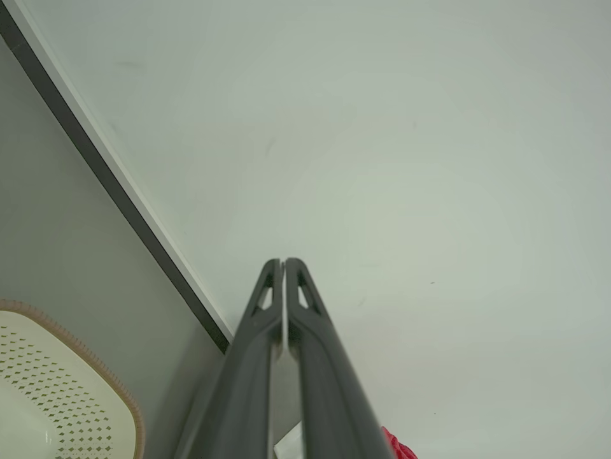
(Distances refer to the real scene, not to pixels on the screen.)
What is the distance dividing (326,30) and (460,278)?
1.842 feet

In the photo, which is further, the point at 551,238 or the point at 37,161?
the point at 551,238

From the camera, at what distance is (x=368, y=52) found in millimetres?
501

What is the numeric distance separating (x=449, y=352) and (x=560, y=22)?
0.724 meters

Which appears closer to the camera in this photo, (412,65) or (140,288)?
(412,65)

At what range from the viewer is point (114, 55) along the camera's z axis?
505 millimetres

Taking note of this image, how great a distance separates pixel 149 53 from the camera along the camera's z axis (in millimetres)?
504

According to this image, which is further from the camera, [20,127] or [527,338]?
[527,338]

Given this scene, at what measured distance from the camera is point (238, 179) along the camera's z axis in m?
0.615

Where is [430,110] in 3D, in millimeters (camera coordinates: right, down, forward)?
(203, -195, 541)

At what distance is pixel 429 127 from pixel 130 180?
0.579 meters

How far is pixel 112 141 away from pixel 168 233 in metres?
0.220

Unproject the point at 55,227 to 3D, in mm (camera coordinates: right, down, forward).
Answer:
(-436, -4, 498)

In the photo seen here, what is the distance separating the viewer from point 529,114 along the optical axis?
53.5 cm

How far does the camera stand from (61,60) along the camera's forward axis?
50.8cm

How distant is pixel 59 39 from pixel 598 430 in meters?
1.636

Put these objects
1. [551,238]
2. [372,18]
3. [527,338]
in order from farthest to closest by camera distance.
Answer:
[527,338]
[551,238]
[372,18]

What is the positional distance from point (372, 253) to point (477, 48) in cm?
39.6

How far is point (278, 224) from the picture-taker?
66.5 centimetres

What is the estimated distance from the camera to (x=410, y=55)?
50.1 cm

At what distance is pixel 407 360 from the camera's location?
869mm

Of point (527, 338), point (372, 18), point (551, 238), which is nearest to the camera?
point (372, 18)

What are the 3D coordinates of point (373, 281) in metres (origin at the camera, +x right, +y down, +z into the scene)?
(0.153, 0.120, 0.733)
